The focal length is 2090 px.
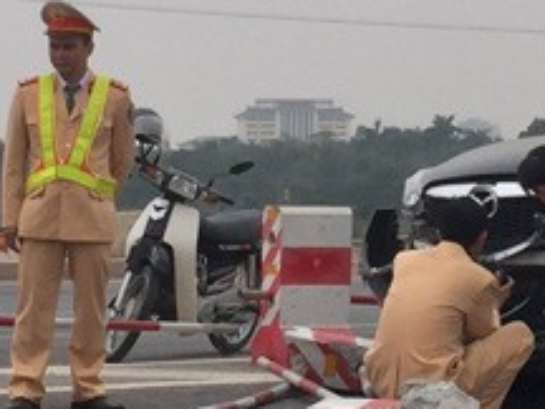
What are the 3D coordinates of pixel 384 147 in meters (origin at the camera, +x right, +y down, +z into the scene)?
(0.84, -0.43, 15.64)

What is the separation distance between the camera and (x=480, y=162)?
969 centimetres

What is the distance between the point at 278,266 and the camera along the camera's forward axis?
11774 millimetres

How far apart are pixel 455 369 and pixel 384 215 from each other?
1.77m

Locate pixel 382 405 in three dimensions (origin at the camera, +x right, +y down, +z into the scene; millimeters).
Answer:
(410, 749, 7816)

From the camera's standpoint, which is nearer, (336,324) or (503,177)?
(503,177)

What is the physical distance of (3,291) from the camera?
843 inches

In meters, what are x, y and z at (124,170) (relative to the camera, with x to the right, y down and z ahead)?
(-0.71, -0.16, 10.05)

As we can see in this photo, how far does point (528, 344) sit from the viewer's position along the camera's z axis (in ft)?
28.8

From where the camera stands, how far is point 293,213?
11760mm

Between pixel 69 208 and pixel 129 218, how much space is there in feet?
46.2

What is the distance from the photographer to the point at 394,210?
10325mm

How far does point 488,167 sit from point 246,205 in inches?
157

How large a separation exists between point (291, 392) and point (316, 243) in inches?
78.7

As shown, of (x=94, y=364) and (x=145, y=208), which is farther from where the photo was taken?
(x=145, y=208)

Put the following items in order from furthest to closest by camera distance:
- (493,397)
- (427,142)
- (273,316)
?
1. (427,142)
2. (273,316)
3. (493,397)

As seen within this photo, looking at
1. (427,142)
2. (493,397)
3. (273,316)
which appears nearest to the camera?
(493,397)

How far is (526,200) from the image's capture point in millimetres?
9358

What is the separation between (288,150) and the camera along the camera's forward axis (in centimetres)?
1798

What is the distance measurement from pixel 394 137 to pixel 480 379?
7179 millimetres

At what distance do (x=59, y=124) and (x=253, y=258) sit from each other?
3.45 m

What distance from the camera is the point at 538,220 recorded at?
30.6ft
